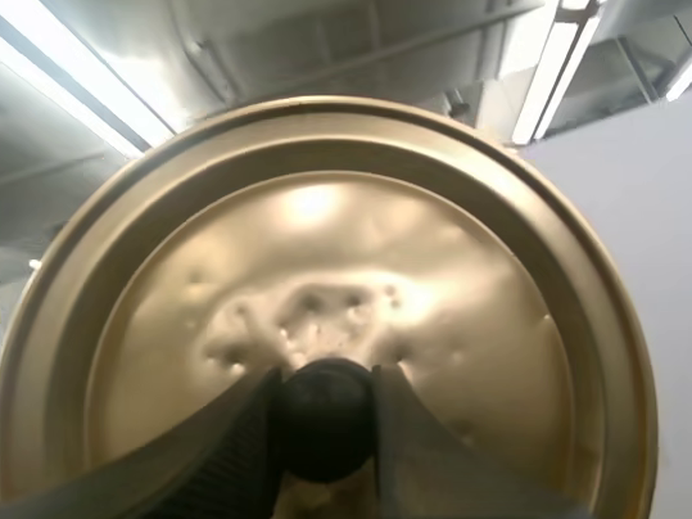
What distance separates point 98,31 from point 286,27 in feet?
1.990

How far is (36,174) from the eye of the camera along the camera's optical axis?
1899mm

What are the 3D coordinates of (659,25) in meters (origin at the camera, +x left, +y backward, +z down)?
(-1.947, -2.952, -1.461)

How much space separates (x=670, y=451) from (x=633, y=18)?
2501 millimetres

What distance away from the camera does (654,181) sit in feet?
1.397

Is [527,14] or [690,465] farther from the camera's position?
[527,14]

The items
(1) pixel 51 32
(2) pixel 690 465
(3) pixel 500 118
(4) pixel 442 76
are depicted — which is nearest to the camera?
(2) pixel 690 465

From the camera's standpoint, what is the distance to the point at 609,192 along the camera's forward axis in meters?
0.431

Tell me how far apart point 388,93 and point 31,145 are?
53.52 inches

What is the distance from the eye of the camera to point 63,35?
47.27 inches

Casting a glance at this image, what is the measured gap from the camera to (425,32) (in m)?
1.880

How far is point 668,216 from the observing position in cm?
42.0

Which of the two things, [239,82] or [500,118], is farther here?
[500,118]

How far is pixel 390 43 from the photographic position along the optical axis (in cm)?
190.0

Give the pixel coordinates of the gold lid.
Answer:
[347, 263]

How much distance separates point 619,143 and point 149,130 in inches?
54.18

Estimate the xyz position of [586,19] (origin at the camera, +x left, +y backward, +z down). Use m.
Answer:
(-0.874, -1.750, -0.874)

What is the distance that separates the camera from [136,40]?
1709 millimetres
